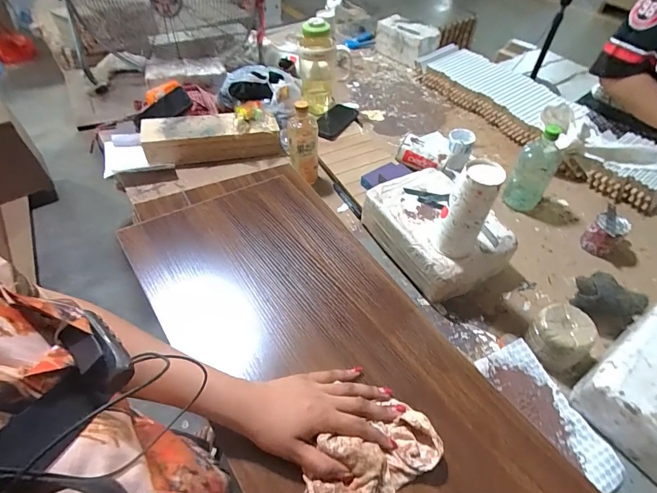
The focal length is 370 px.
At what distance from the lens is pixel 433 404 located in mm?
467

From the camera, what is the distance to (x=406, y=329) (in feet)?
1.752

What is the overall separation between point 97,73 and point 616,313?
1505 millimetres

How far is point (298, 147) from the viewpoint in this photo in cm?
85.3

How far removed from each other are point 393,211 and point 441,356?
33.0 cm

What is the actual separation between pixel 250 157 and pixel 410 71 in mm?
747

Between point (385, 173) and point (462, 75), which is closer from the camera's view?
point (385, 173)

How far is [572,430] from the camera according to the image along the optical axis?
1.915ft

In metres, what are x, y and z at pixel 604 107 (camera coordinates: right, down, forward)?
(0.820, -0.412, 1.091)

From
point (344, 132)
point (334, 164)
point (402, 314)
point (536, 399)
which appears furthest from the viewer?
point (344, 132)

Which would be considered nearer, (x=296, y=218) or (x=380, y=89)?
(x=296, y=218)

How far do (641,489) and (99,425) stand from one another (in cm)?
71.9

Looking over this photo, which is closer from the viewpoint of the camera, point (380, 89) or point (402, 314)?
point (402, 314)

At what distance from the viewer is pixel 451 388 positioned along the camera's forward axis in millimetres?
481

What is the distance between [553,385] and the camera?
626 millimetres

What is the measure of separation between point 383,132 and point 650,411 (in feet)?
3.032

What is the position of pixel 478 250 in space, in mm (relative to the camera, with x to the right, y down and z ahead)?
(281, 7, 690)

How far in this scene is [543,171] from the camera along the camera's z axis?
2.660ft

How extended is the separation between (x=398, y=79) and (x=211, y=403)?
1.315 m

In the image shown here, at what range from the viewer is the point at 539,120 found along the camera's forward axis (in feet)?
3.321

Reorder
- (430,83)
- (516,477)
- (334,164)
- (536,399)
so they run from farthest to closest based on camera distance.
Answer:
(430,83) → (334,164) → (536,399) → (516,477)

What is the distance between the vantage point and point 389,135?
1.148m

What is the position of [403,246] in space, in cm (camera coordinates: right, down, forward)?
(15.0, -0.1, 73.6)
